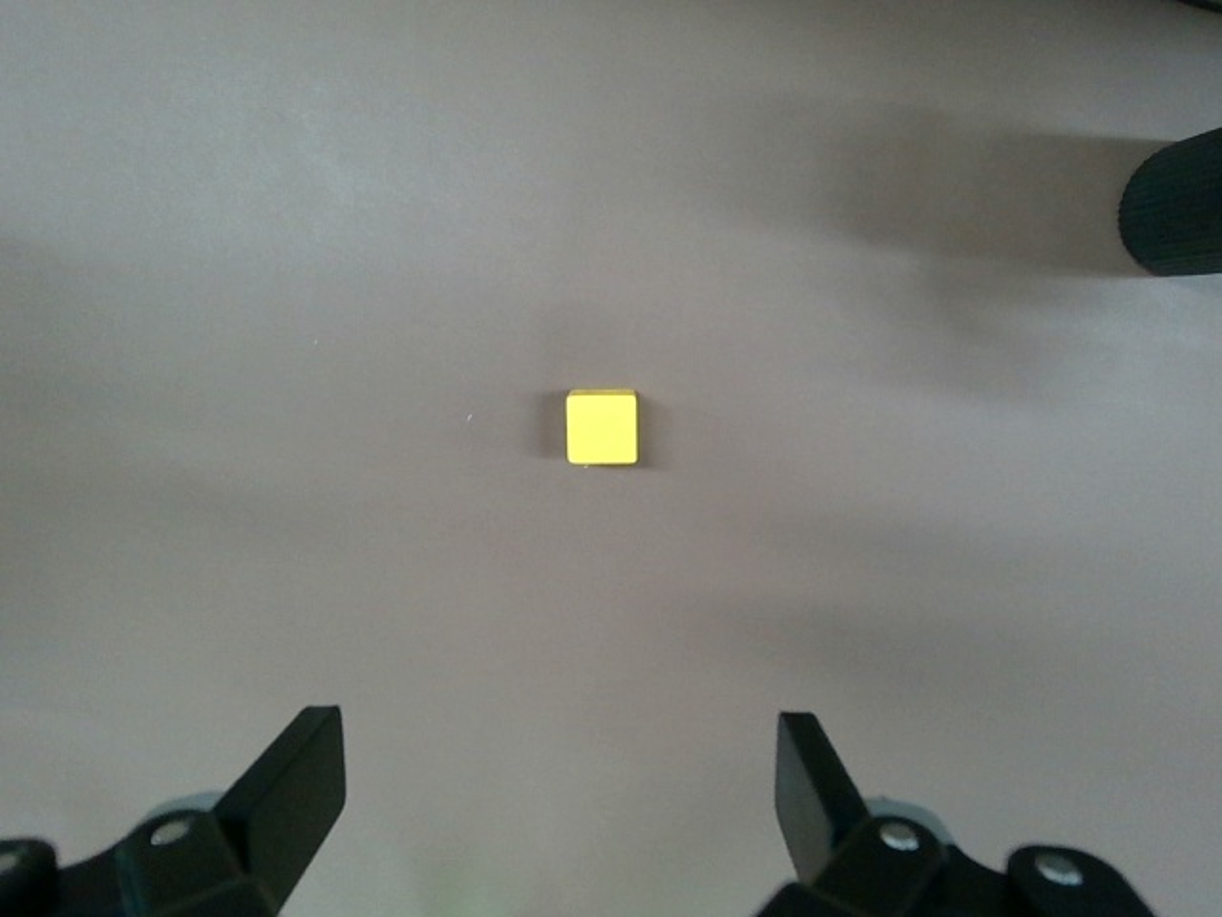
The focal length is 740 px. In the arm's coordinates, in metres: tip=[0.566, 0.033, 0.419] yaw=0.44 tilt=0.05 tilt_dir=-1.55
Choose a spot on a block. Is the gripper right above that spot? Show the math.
Block: at (604, 425)
Spot straight below the gripper: (607, 459)
Gap right in the picture ≈ -0.001 m
Gap up in the picture ≈ 0.025 m
Picture right, in the arm's axes = (cos(yaw), sin(yaw)) = (cos(0.44), sin(0.44)) = (0.905, 0.426)
Picture up, in the arm's axes = (-sin(yaw), cos(yaw)) = (-0.426, 0.905)
Move = gap right × picture right + gap up × picture up = -0.001 × (0.905, 0.426) + 0.025 × (-0.426, 0.905) = (-0.012, 0.022) m
Target = tip + move = (0.566, 0.033) + (-0.012, 0.022) = (0.554, 0.055) m
Distance to move = √((-0.012)² + 0.022²) = 0.025 m
Lined up (within 0.02 m)? 0.025 ≥ 0.02, so no
